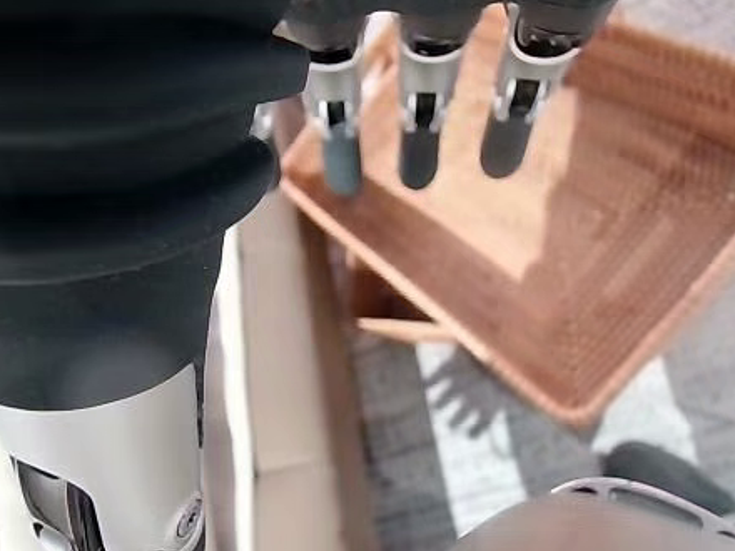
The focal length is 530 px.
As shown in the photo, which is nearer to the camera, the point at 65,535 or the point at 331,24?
the point at 65,535

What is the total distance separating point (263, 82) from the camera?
0.208 feet

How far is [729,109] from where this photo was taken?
17.34 inches

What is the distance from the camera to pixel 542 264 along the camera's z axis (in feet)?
1.714

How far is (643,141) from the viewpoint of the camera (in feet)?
1.707

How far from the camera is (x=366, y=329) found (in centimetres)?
63.3

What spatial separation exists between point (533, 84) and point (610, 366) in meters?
0.317

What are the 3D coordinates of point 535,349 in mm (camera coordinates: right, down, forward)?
(147, 66, 469)

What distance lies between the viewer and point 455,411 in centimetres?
64.0

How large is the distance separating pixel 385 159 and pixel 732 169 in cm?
31.7

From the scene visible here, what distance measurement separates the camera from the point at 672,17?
0.689 meters

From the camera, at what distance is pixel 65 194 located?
4.9 cm

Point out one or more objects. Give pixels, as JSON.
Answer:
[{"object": "basket", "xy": [617, 274]}]

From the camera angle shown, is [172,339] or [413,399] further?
[413,399]

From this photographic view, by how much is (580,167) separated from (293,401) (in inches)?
14.07

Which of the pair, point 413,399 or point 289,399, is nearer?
point 289,399

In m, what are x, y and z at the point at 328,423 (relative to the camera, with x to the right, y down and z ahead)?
(-0.036, 0.139, 0.487)

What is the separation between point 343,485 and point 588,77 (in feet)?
1.468
